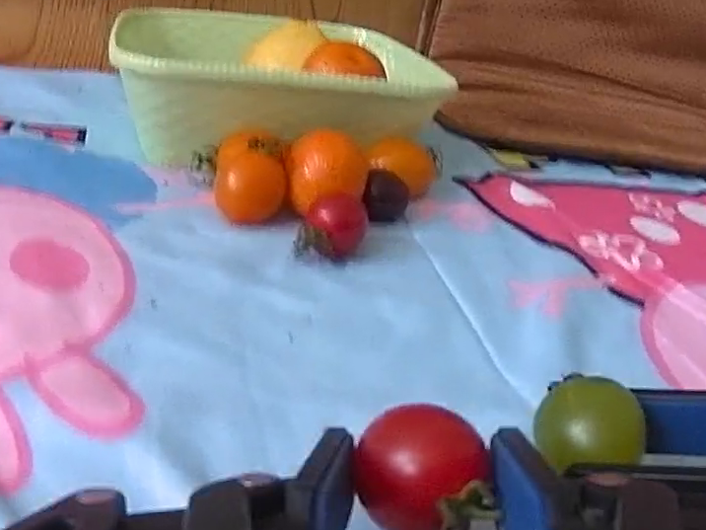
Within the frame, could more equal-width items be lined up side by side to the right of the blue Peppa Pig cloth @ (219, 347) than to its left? Yes.
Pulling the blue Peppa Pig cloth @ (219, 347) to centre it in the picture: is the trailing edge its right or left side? Left.
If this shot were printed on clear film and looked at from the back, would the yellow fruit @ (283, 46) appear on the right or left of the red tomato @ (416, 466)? Right.
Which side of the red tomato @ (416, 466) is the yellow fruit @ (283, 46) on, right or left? Left.
